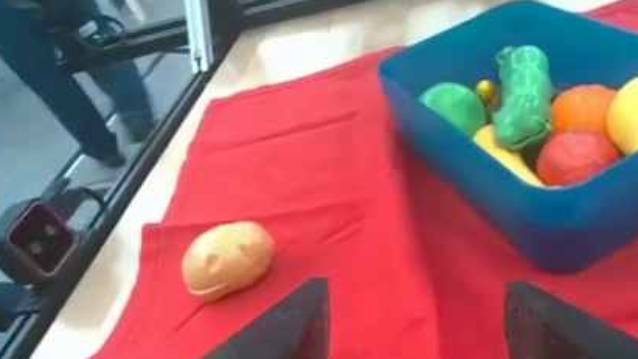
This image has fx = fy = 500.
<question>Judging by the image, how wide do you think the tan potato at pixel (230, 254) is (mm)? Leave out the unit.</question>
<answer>57</answer>
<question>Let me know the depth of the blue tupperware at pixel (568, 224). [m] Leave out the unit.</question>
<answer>0.23</answer>
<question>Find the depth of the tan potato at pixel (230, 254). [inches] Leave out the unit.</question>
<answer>12</answer>
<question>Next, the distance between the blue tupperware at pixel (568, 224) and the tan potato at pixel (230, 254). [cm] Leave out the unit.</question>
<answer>19</answer>
